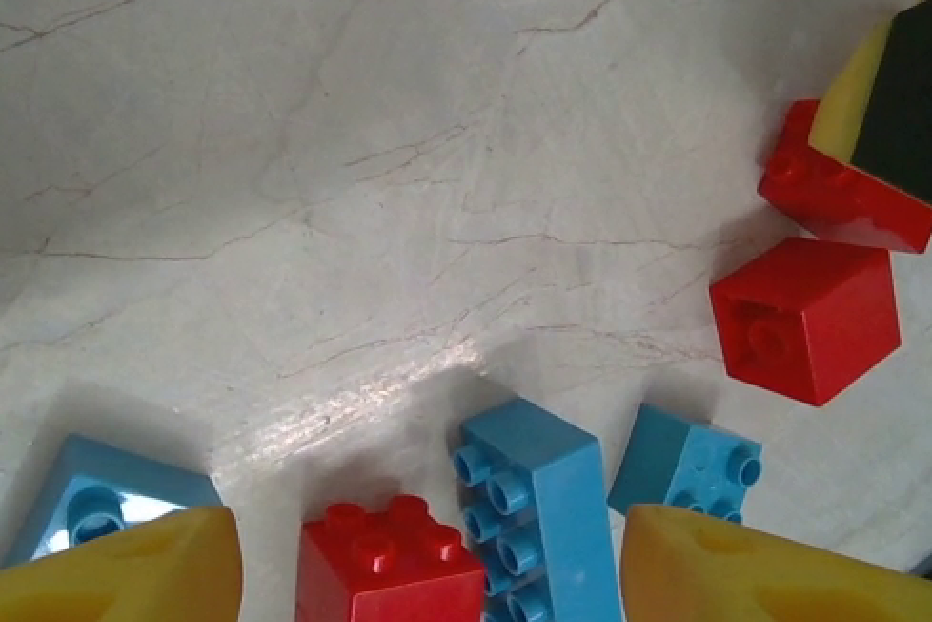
Would the small red block seen at (805, 317) be too far away for the gripper fingertips to reach if they can move at most 0.1 m in a straight line? Yes or no? yes
Based on the image, should the gripper go right or left to steer clear of the blue brick seen at (677, 462)? left
Toward the blue brick seen at (677, 462), does the small red block seen at (805, 317) need to move up or down in the image? down
